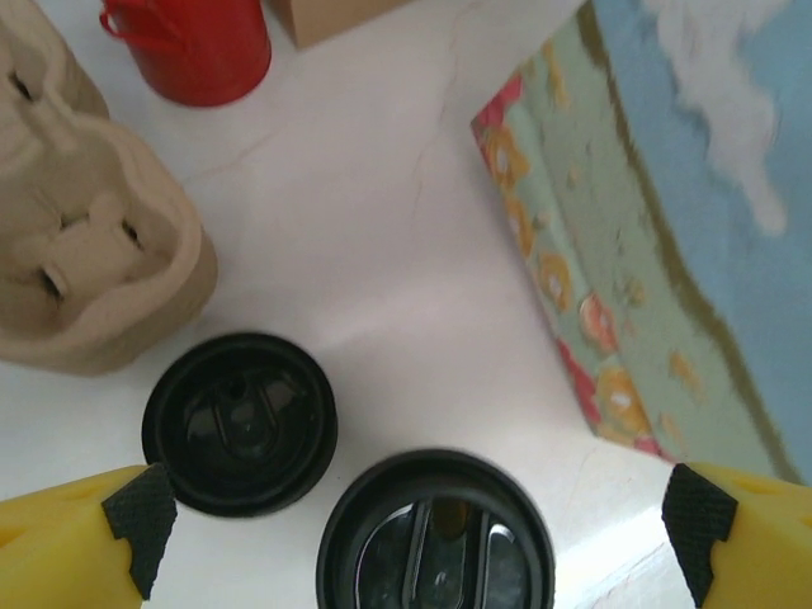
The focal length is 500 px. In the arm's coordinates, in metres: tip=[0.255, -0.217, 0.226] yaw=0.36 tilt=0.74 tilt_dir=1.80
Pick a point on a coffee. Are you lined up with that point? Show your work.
Coffee: at (434, 547)
Spot straight below the gripper: (385, 469)
Error right in the picture ≈ 0.018 m
Error up in the picture ≈ -0.027 m
Picture right, in the arm's axes = (cos(yaw), sin(yaw)) = (cos(0.36), sin(0.36)) = (0.936, 0.352)
Picture up, in the arm's axes = (-sin(yaw), cos(yaw)) = (-0.352, 0.936)
Move = error right × picture right + error up × picture up = 0.018 × (0.936, 0.352) + (-0.027) × (-0.352, 0.936) = (0.026, -0.019) m
New position = tip + move = (0.255, -0.217) + (0.026, -0.019) = (0.281, -0.236) m
Distance to move = √(0.026² + (-0.019)²) = 0.032 m
Lined up (within 0.02 m)? 0.032 ≥ 0.02, so no
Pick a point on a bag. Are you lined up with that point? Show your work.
Bag: at (660, 254)
Spot straight below the gripper: (385, 469)
Error right in the picture ≈ 0.102 m
Error up in the picture ≈ 0.078 m
Picture right, in the arm's axes = (cos(yaw), sin(yaw)) = (cos(0.36), sin(0.36)) = (0.936, 0.352)
Picture up, in the arm's axes = (-sin(yaw), cos(yaw)) = (-0.352, 0.936)
Move = error right × picture right + error up × picture up = 0.102 × (0.936, 0.352) + 0.078 × (-0.352, 0.936) = (0.068, 0.109) m
New position = tip + move = (0.255, -0.217) + (0.068, 0.109) = (0.323, -0.108) m
Distance to move = √(0.068² + 0.109²) = 0.128 m
Lined up (within 0.02 m)? 0.128 ≥ 0.02, so no
